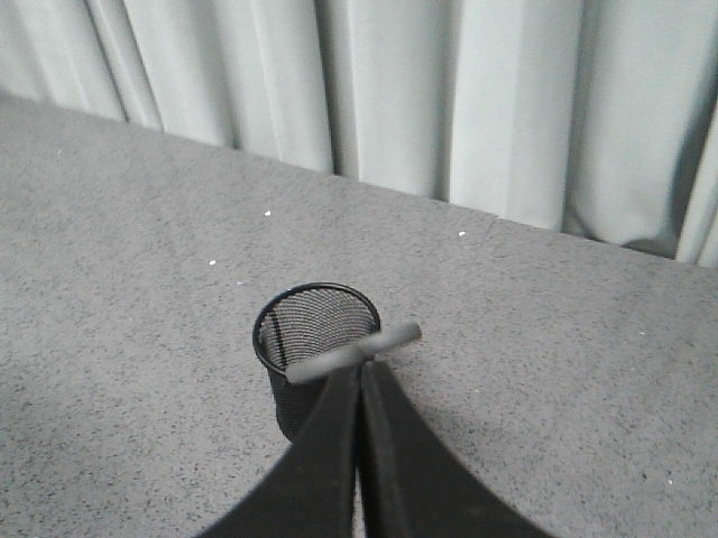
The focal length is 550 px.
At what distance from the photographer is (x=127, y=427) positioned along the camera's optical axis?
1.422ft

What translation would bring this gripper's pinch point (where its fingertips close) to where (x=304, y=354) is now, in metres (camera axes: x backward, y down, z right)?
(-0.330, 0.048, -0.048)

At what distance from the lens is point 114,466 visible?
40.9 centimetres

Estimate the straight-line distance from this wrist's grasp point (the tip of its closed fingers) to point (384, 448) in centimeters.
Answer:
3.7

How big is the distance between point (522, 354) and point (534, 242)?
0.15 metres

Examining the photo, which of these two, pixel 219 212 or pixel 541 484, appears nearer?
pixel 541 484

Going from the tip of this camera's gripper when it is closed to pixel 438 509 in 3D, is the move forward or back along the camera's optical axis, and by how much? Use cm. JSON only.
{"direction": "back", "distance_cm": 5.2}

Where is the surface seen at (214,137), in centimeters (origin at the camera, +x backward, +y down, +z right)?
(-76.3, -16.6, -20.6)

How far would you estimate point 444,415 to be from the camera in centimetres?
43.2

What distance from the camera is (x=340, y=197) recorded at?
66.3cm

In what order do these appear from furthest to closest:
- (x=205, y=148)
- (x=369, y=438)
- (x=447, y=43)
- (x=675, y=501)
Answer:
1. (x=205, y=148)
2. (x=447, y=43)
3. (x=675, y=501)
4. (x=369, y=438)

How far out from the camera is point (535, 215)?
61.3 centimetres

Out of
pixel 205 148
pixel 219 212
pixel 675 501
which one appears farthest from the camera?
pixel 205 148

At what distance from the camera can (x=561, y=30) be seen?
0.49 meters

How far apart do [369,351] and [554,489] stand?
16.3 cm

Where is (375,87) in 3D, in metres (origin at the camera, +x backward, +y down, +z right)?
(-0.600, -0.185, 0.013)

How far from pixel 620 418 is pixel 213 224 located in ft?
1.49

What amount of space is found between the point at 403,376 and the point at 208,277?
23.2cm

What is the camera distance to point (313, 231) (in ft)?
2.02

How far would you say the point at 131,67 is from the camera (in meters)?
0.74

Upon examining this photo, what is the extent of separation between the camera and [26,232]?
634 millimetres

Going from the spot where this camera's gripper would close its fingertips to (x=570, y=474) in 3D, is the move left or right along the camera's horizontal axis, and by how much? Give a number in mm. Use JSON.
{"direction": "right", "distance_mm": 146}

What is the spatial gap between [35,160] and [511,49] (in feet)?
2.08

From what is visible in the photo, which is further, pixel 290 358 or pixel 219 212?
pixel 219 212

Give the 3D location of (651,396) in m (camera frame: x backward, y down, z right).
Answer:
(-0.438, 0.110, 0.227)

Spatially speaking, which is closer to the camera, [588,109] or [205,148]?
[588,109]

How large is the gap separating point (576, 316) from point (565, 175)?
0.17m
